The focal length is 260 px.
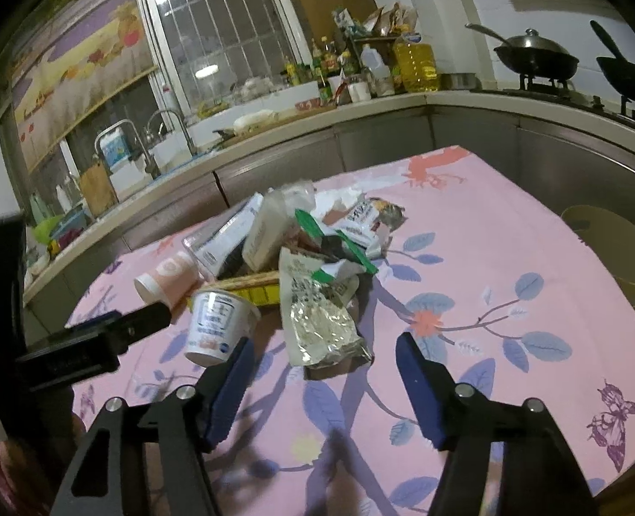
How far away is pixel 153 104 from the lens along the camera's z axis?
0.981 meters

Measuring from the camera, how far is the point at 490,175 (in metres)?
0.343

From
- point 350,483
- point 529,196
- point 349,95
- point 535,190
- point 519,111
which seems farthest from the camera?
point 349,95

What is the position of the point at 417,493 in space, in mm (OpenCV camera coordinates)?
(60, 141, 102)

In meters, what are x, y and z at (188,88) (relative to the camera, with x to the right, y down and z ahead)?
(-0.677, -0.901, 1.049)

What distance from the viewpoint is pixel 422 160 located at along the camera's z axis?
18.70 inches

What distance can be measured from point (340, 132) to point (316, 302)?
0.692m

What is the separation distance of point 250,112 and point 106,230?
2.653 feet

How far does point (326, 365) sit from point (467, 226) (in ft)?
0.736

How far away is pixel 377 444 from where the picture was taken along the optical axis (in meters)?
0.138

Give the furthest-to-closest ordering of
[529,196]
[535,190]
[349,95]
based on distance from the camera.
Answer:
[349,95] → [535,190] → [529,196]

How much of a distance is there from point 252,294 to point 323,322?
0.239ft

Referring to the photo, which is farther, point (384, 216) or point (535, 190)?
point (535, 190)

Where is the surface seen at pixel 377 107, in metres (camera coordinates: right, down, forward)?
(0.188, -0.485, 0.730)

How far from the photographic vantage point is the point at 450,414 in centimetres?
6.1

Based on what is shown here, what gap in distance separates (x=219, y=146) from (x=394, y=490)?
3.044 ft

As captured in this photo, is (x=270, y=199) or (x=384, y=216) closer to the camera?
(x=270, y=199)

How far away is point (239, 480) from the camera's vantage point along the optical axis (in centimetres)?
13.8

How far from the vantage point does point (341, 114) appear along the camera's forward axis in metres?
0.717

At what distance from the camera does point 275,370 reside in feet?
0.689

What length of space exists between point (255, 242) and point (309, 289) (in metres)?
0.088

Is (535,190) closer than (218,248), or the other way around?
(218,248)

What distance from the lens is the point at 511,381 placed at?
13.2 cm
